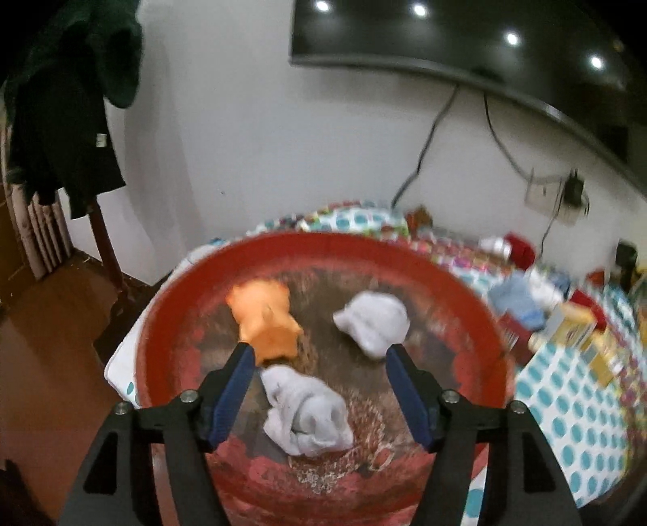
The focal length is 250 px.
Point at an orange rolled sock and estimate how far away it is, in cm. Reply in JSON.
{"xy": [265, 318], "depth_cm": 17.6}
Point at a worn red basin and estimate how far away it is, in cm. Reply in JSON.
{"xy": [464, 299], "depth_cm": 24.4}
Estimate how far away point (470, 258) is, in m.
0.38
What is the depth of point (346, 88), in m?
0.40
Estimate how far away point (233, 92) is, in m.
0.46
